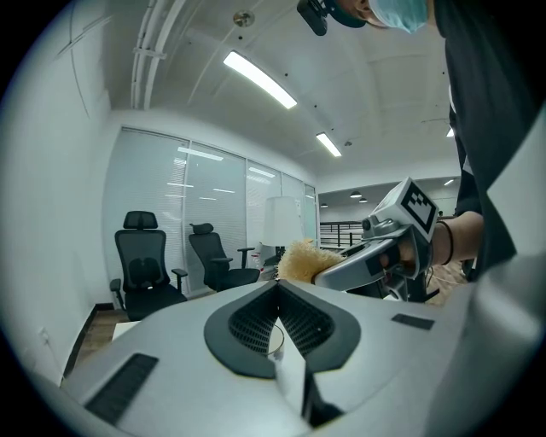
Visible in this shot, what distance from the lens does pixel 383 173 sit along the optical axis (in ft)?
10.671

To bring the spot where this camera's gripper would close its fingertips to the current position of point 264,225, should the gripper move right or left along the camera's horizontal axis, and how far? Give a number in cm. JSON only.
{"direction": "left", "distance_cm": 4.3}

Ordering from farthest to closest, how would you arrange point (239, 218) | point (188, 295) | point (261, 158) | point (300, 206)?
point (300, 206), point (261, 158), point (239, 218), point (188, 295)

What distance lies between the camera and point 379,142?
3.176 meters

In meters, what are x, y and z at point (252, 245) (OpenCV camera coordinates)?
(-0.435, 0.538, 2.430)

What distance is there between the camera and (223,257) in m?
1.638

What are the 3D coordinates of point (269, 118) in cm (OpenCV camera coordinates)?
(-13.4, -240.5, 266.6)

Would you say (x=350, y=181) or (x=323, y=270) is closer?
(x=323, y=270)

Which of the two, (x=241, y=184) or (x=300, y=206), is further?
(x=300, y=206)

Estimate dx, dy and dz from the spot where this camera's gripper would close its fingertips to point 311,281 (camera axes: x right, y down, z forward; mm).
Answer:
(35, 20, 27)

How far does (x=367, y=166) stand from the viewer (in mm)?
3573

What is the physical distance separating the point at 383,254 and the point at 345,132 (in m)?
4.516

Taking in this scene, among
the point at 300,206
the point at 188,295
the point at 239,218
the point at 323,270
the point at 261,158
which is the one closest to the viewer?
the point at 323,270

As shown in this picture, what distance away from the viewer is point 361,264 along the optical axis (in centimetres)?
11.6

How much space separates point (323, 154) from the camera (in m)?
4.136

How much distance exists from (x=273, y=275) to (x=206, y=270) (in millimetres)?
1507

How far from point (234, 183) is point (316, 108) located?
2645 mm

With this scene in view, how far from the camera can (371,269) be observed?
113 millimetres

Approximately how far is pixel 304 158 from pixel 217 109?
303.2 centimetres

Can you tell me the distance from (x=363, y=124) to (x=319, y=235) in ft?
12.680

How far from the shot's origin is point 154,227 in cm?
105.1

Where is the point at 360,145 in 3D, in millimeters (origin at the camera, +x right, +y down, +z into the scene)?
(2909, -2449, 3571)

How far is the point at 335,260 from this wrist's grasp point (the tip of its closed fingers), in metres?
0.077

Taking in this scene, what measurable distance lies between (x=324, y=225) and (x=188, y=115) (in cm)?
541.7

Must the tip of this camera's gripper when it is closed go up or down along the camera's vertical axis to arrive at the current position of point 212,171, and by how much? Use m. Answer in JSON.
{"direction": "up", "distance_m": 0.815}

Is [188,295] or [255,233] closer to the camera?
[188,295]

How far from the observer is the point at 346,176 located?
4.066 metres
